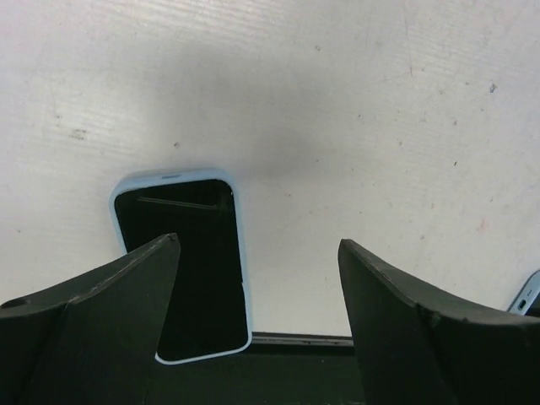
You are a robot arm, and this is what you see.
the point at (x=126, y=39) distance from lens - 168 millimetres
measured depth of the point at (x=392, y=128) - 215 millimetres
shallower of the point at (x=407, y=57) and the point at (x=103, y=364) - the point at (x=103, y=364)
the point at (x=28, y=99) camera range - 172 millimetres
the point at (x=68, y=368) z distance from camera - 70 millimetres
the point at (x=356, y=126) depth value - 210 millimetres
